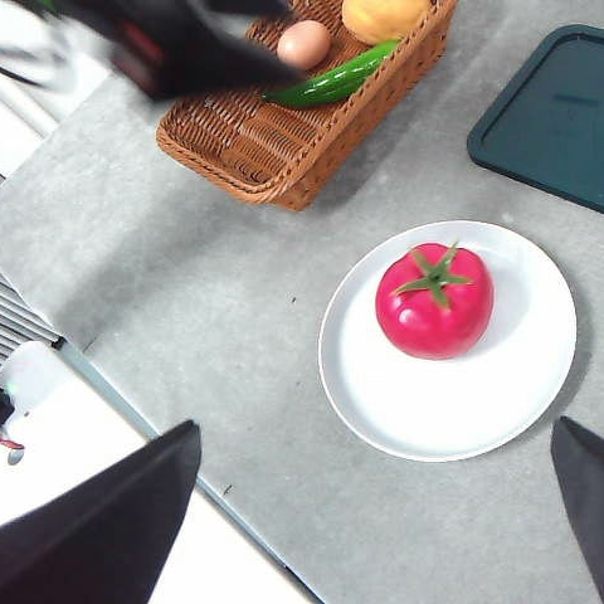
Operator: Which side, left or right, should the arm veer to deliberately nudge the plate near (420,409)?
Robot: Right
Operator: When adding a border on one side to centre the tomato near (434,298), which side is left without a border, left or right?
Robot: Left
